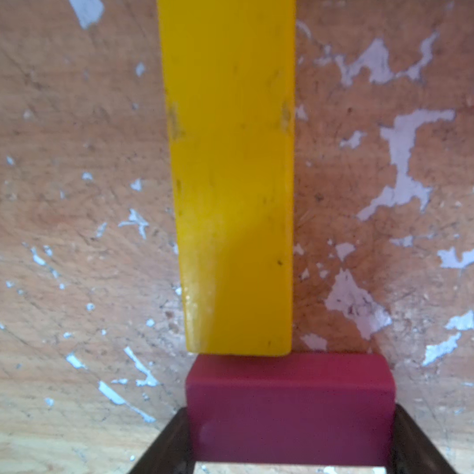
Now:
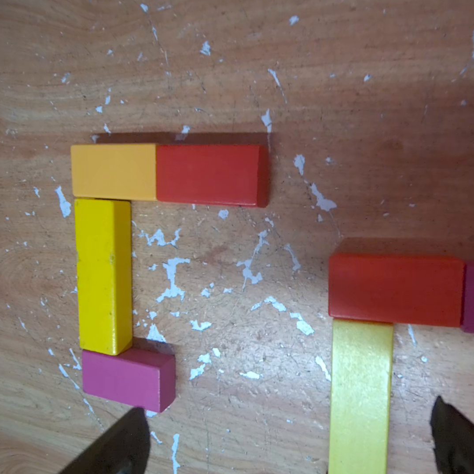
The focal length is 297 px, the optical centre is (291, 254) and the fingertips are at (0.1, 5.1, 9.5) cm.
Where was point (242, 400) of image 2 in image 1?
out of view
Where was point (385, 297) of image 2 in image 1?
out of view
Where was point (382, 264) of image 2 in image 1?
out of view
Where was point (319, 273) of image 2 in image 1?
out of view
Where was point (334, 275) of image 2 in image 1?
out of view
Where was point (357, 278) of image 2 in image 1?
out of view
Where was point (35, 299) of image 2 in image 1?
[17, 254]
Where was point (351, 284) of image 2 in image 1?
out of view
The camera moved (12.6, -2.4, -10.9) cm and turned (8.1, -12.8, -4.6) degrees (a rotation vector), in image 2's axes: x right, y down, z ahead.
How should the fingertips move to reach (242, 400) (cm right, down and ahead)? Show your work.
Match in image 1: out of view, so can't triangulate
Depth ≈ 18.1 cm
Right of the camera ≈ -3.0 cm
Down from the camera ≈ 8.3 cm
From the fingertips = (right, down, depth) − fingertips = (-3.0, 8.3, 18.1) − (0.1, 5.1, 9.5) = (-3.1, 3.2, 8.6) cm
If I closed now, would that point be between the fingertips? no
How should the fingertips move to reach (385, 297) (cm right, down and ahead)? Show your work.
Match in image 1: out of view, so can't triangulate
Depth ≈ 13.8 cm
Right of the camera = (x − centre x) × depth / focal length = (385 − 291) × 13.8 / 297 = 4.4 cm
Down from the camera = (y − centre y) × depth / focal length = (297 − 254) × 13.8 / 297 = 2.0 cm
From the fingertips = (right, down, depth) − fingertips = (4.4, 2.0, 13.8) − (0.1, 5.1, 9.5) = (4.3, -3.1, 4.3) cm
If I closed now, would that point be between the fingertips? no
